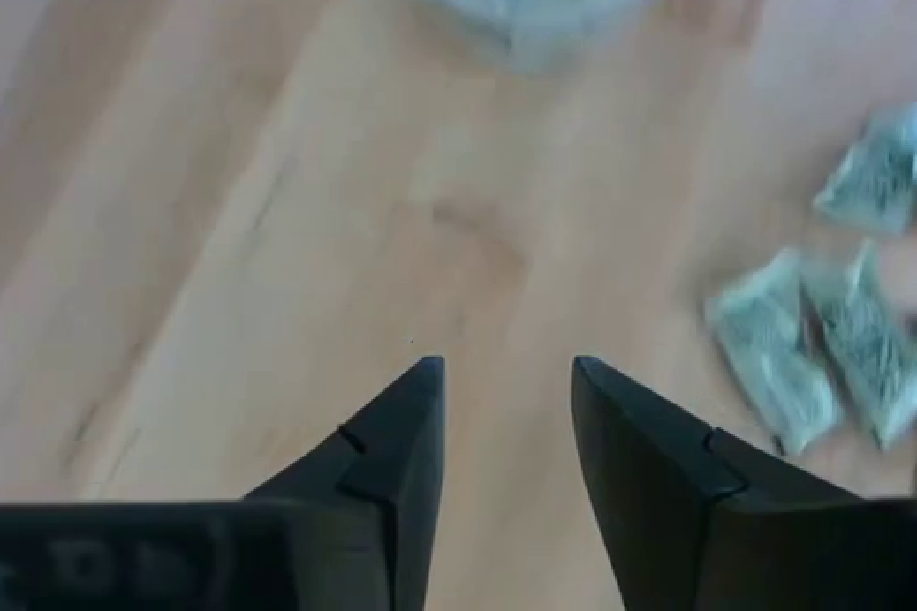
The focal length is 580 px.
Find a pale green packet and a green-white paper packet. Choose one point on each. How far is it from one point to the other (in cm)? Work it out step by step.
Pale green packet: at (755, 318), depth ≈ 17.0 cm
Green-white paper packet: at (871, 196), depth ≈ 17.9 cm
Offset across the image ≈ 5.6 cm
Depth offset = 17.9 - 17.0 = 0.9 cm
Straight-line distance = √(offset across the image² + depth offset²) = √(5.6² + 0.9²) = 5.7 cm
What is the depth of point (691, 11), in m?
0.192
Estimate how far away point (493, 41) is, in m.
0.184
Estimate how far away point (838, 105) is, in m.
0.191
